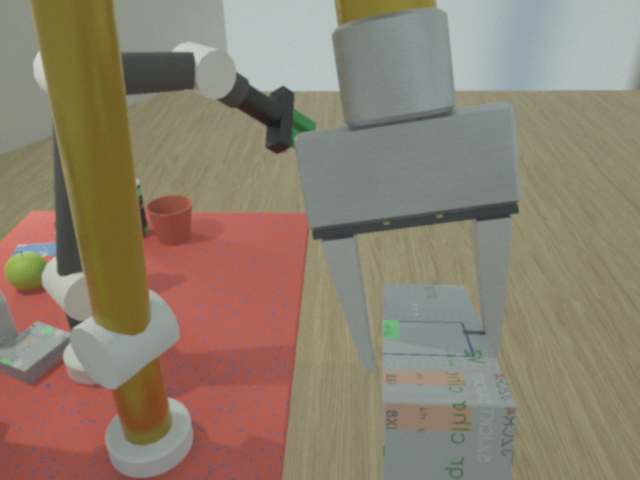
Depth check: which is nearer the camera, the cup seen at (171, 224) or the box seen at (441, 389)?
The box.

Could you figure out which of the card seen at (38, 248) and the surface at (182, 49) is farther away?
The card seen at (38, 248).

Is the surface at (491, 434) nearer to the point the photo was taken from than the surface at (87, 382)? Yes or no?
Yes.

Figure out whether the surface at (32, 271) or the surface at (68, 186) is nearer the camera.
The surface at (68, 186).

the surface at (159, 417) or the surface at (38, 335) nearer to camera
The surface at (159, 417).

